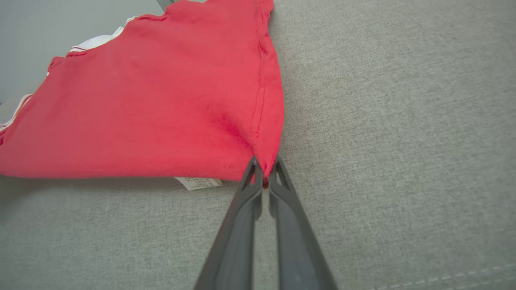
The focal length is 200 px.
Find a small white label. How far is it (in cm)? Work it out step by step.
Location: (194, 183)
Opposite edges: (182, 183), (221, 185)
Apparent size = sqrt((221 - 182)^2 + (185 - 183)^2) = 39 px
Actual size: about 3.0 cm
Distance from the camera = focal length * actual size / apparent size = 200 * 3.0 / 39 = 15.4 cm
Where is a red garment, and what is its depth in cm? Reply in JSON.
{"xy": [156, 105], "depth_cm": 18.7}
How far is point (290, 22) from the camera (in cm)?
21.2
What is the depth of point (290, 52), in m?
0.18
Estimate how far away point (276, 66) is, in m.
0.16
